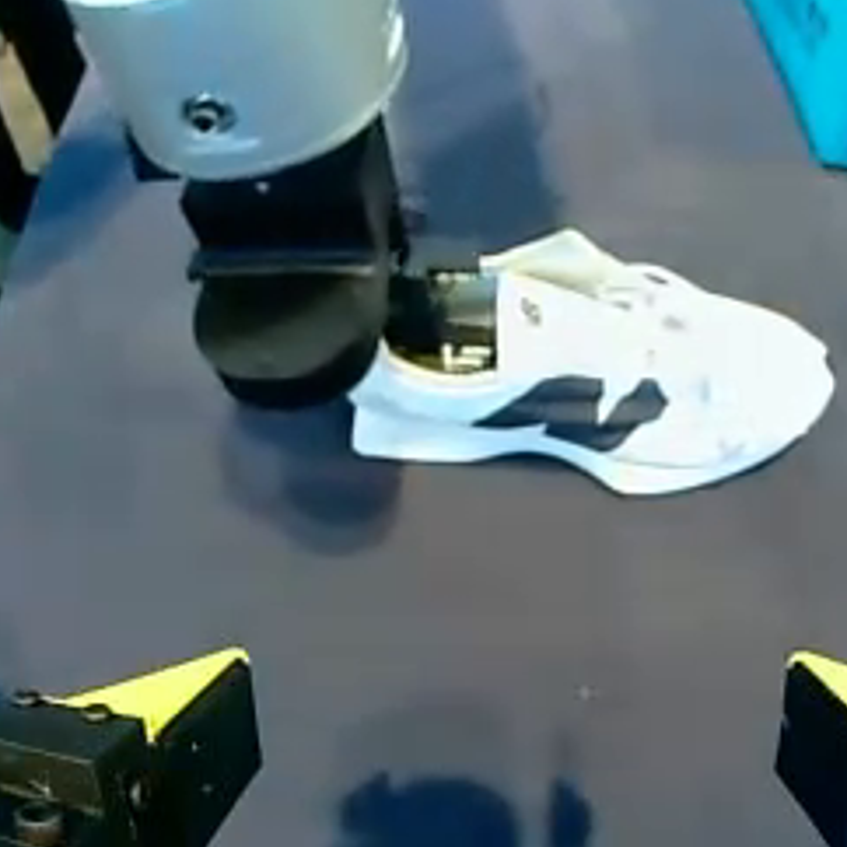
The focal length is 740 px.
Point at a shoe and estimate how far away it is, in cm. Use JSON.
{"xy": [663, 386], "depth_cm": 38.0}
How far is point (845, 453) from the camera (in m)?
0.446
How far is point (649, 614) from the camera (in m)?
0.394
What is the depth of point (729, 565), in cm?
41.0
